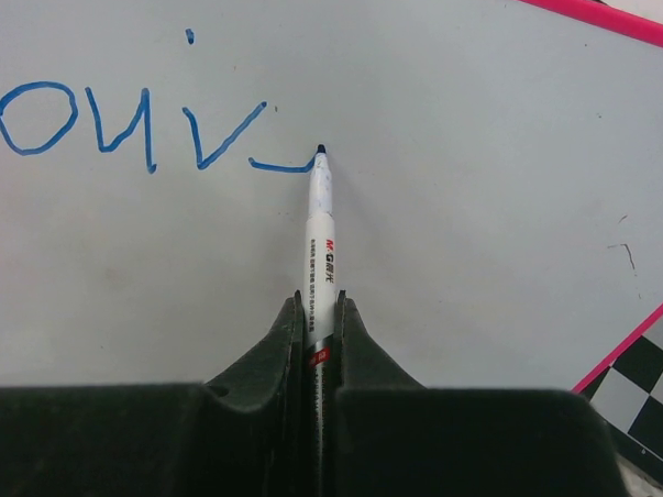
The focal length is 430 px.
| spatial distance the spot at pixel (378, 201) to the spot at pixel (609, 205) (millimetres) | 94 |
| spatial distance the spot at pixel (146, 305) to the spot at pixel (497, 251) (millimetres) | 163 |
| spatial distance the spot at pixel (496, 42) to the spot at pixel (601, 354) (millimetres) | 183 |
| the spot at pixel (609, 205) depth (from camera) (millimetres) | 170 |
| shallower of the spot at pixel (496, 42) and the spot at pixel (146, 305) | spot at pixel (496, 42) |
